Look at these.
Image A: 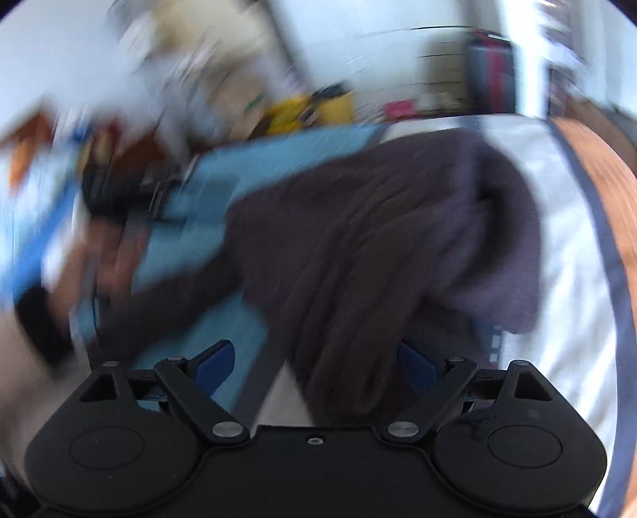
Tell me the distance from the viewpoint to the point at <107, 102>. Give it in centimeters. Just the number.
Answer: 127.3
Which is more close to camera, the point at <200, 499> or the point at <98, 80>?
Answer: point at <200, 499>
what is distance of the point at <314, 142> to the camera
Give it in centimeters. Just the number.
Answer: 57.1
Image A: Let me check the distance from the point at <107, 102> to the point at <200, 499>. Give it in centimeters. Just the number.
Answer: 209.9
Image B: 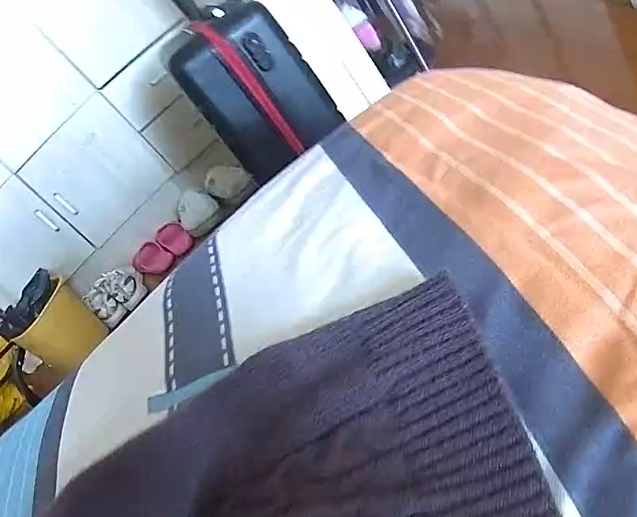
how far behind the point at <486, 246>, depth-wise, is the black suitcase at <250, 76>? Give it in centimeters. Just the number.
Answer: 71.0
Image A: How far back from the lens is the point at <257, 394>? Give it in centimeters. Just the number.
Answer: 25.0
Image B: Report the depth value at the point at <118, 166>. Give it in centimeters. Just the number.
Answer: 179.8
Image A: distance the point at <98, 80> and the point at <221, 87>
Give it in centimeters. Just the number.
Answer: 84.5
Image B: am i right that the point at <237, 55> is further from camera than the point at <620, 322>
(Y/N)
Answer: Y
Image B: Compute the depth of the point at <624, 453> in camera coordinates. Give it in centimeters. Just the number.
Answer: 19.8
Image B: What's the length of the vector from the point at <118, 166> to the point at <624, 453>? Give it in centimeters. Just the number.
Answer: 180.6
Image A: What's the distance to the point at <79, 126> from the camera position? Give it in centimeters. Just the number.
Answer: 98.1
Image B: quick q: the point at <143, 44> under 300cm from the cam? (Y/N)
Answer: Y
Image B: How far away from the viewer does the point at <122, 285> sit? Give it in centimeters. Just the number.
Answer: 165.1
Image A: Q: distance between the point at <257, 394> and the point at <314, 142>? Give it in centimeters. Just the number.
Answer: 50.4
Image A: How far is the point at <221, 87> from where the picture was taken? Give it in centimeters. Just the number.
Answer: 145.5
